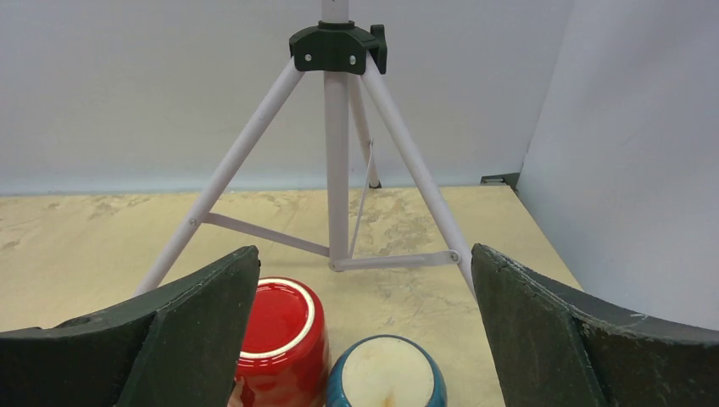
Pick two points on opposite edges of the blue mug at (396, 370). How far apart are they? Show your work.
Real size ≈ 7.4 cm
Edge pixels: (332, 370), (439, 370)
Size in the image = 439 − 332 = 107 px
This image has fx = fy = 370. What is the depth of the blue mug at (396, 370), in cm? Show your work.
Depth = focal length × real size ÷ size in the image = 370 × 7.4 ÷ 107 = 25.6 cm
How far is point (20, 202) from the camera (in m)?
0.504
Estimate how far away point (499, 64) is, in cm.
47.9
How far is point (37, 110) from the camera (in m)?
0.475
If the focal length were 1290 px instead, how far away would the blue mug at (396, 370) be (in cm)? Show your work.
Depth = focal length × real size ÷ size in the image = 1290 × 7.4 ÷ 107 = 89.2 cm
